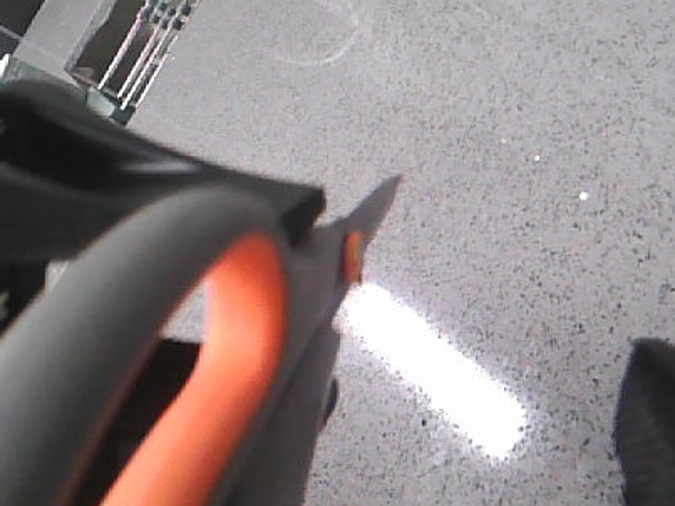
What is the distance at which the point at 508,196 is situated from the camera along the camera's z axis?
44.8cm

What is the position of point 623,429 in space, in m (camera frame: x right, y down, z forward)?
(0.036, 0.022, 0.106)

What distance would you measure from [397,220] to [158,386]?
412mm

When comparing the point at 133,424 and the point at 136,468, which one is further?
the point at 133,424

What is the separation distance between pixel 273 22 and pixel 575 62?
0.462m

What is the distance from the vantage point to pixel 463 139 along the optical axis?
0.504 metres

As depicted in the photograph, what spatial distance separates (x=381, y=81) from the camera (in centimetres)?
61.8

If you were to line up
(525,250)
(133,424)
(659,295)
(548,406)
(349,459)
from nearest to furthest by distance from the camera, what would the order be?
(133,424) → (659,295) → (548,406) → (525,250) → (349,459)

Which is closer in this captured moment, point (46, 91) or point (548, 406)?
point (46, 91)

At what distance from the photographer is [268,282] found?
0.081m

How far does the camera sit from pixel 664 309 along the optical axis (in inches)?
13.56

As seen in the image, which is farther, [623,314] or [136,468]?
[623,314]

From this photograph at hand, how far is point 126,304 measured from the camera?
0.205 ft

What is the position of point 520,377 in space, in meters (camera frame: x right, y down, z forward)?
(0.086, 0.059, 0.390)

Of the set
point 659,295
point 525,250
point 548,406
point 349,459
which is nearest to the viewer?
point 659,295

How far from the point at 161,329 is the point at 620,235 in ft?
1.130

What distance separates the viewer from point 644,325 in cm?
34.8

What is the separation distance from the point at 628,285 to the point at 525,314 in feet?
0.189

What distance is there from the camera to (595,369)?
35.9 cm

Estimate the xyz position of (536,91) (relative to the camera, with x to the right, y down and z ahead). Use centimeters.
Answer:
(11.6, -9.4, 46.8)

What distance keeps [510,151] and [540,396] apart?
15.0 centimetres

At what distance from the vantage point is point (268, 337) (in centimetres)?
8.1

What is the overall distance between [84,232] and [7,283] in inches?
2.16
